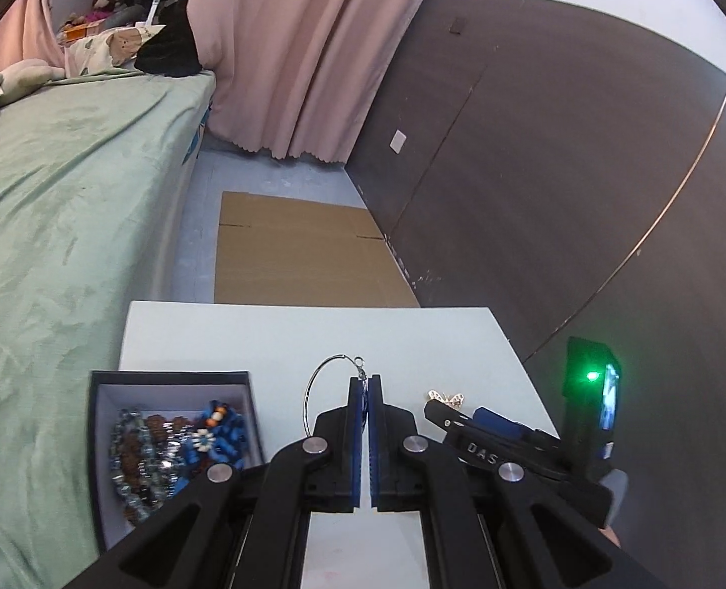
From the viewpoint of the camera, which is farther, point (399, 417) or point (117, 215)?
point (117, 215)

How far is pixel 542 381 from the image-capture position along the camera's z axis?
0.65 m

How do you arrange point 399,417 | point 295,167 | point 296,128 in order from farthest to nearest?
point 295,167
point 296,128
point 399,417

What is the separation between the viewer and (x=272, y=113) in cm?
125.2

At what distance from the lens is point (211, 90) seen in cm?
92.6

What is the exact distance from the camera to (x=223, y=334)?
0.806 feet

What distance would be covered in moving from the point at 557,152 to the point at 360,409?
814mm

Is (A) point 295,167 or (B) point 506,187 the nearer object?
(B) point 506,187

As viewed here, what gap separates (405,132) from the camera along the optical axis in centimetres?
117.7

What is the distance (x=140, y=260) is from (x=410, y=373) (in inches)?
13.28

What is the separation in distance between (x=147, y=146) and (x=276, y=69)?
99.2cm

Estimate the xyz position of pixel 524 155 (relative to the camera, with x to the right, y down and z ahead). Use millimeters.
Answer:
(440, -386, 702)

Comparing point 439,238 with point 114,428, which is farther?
point 439,238

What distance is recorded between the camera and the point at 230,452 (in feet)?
0.51

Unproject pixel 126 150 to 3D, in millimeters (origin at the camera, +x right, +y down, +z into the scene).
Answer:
(-418, -259, 382)

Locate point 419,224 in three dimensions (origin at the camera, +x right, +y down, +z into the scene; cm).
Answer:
(20.7, -26.1, 111.4)

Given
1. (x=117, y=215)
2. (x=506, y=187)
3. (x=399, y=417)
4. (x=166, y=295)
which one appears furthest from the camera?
(x=506, y=187)

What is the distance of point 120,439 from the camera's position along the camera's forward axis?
132 millimetres

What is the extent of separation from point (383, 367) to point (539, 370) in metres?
0.58

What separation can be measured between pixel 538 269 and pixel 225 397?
0.74 meters

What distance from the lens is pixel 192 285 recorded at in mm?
790

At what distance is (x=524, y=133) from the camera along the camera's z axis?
2.267ft

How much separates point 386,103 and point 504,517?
159.9 cm
